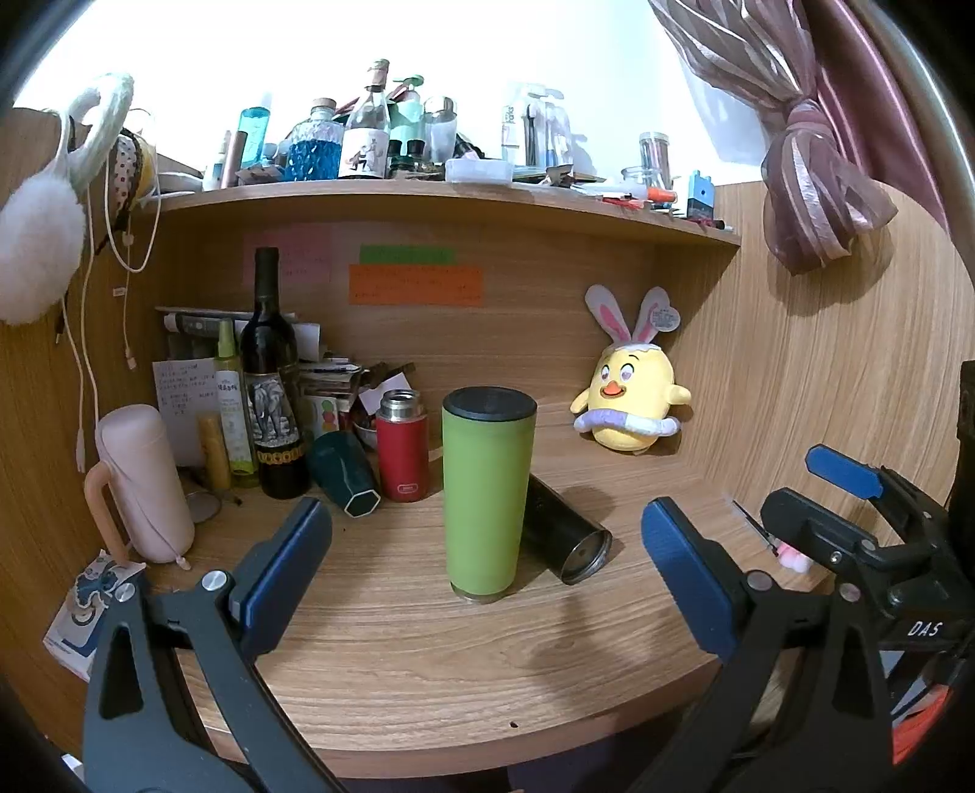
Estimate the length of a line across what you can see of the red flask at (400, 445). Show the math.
Physical size ≈ 6.0 cm
Edges: (376, 447), (428, 443)
Size in pixels = √((428 - 376)² + (447 - 443)²) = 52 px
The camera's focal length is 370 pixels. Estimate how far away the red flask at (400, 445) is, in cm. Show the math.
Distance from the camera = focal length · physical size / size in pixels = 370 · 6.0 / 52 = 42.7 cm
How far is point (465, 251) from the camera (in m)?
0.55
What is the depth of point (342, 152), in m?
0.31
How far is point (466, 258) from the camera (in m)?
0.55
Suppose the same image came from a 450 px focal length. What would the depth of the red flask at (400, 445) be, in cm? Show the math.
Distance from the camera = focal length · physical size / size in pixels = 450 · 6.0 / 52 = 51.9 cm
